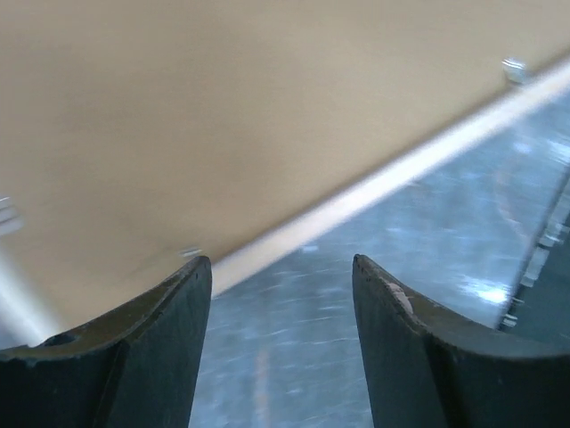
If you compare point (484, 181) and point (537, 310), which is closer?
point (484, 181)

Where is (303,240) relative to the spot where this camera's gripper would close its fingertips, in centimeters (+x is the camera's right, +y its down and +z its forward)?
(1.4, -0.2, 9.8)

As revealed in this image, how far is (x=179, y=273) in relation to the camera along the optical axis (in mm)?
118

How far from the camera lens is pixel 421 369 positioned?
75 millimetres

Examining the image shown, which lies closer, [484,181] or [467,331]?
[467,331]

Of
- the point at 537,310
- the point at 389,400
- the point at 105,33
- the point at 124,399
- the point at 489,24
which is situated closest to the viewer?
the point at 124,399

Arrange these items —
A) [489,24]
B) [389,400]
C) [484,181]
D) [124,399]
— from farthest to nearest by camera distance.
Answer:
[484,181] > [489,24] > [389,400] > [124,399]

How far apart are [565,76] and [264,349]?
269 mm

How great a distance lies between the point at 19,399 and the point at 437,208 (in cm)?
25.8

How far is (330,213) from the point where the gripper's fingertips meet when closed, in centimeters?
10.1

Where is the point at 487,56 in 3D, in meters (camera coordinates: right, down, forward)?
(0.125, -0.097, 0.236)

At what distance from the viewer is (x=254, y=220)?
245 millimetres

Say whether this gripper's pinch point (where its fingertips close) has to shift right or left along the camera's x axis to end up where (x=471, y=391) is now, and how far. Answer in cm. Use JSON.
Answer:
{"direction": "right", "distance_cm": 2.9}

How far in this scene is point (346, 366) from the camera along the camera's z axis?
0.281 metres

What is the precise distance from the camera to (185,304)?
10.9cm

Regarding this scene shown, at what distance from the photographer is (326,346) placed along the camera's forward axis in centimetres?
27.5

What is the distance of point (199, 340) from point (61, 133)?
0.163m

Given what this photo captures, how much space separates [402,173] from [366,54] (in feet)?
0.246

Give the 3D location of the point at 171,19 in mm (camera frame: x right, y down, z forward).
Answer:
(-64, -109, 214)

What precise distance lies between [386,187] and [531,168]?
11.0 centimetres

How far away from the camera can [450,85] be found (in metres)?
0.236

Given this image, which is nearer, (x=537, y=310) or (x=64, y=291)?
(x=64, y=291)

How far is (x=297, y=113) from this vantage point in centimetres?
22.9

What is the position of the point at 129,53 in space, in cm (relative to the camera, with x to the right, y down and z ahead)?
(-8.7, -9.0, 21.5)

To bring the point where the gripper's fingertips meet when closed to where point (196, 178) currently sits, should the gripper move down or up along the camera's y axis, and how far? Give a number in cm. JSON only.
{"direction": "up", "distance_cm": 4.0}

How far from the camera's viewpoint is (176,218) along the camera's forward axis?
0.785ft
